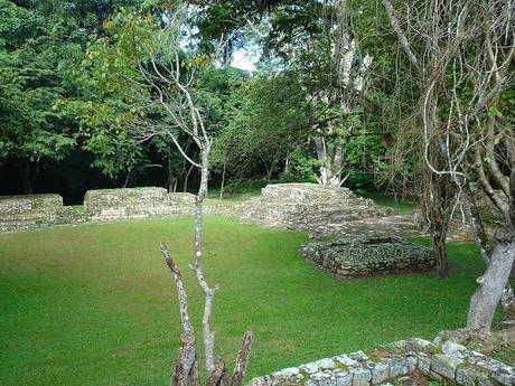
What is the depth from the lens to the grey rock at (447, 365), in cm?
379.7
